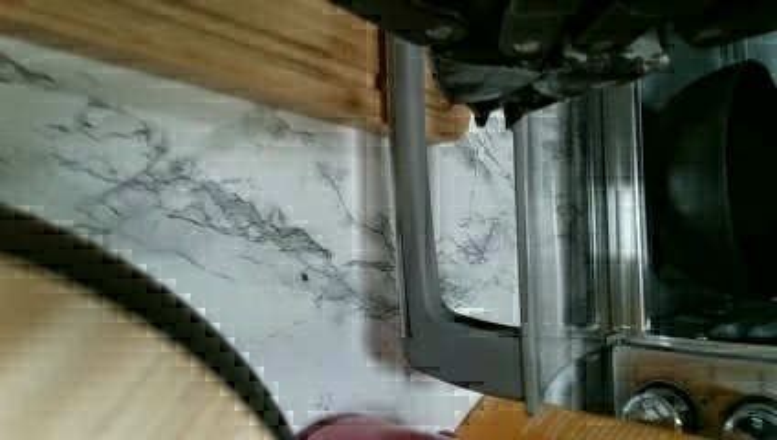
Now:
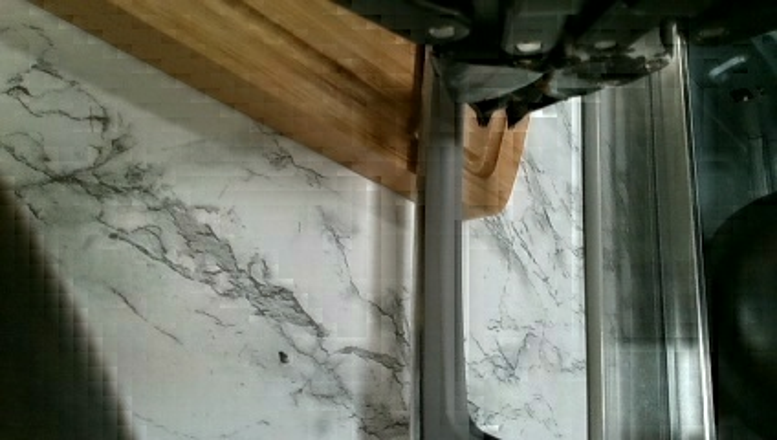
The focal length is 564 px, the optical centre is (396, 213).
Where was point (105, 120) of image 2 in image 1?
[147, 132]
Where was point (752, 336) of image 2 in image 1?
[678, 204]
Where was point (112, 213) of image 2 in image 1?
[167, 200]
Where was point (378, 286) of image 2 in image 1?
[368, 211]
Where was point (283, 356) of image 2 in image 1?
[304, 276]
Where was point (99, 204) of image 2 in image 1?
[156, 195]
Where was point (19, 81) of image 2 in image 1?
[82, 118]
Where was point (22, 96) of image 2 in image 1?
[88, 129]
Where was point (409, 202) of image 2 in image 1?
[386, 141]
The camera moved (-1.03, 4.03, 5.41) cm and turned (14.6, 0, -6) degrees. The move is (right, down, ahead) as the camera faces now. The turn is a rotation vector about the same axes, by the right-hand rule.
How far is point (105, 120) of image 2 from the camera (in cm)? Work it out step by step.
Same point in image 1: (147, 132)
Lens distortion: small
With the camera's turn undone = (147, 132) rotated by (-14.6, 0, 6) degrees = (152, 251)
Disparity in y = 251 − 120 = 131 px
Pixels from centre = 251 − 213 = 38 px
Depth = (focal length × move down − pixels from centre × move ahead) ÷ disparity = (564 × 4.03 − 38 × 5.41) ÷ 131 = (2272.92 − 205.58) ÷ 131 = 2067.34 ÷ 131 = 15.8 cm
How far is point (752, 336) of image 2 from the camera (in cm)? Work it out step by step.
Same point in image 1: (678, 204)
Lens distortion: small
With the camera's turn undone = (678, 204) rotated by (-14.6, 0, 6) degrees = (680, 381)
Disparity in x = 680 − 752 = -72 px
Pixels from centre = 680 − 396 = 284 px
Depth = (focal length × move right − pixels from centre × move ahead) ÷ disparity = (564 × (-1.03) − 284 × 5.41) ÷ (-72) = (-580.92 − 1536.44) ÷ (-72) = -2117.36 ÷ (-72) = 29.4 cm
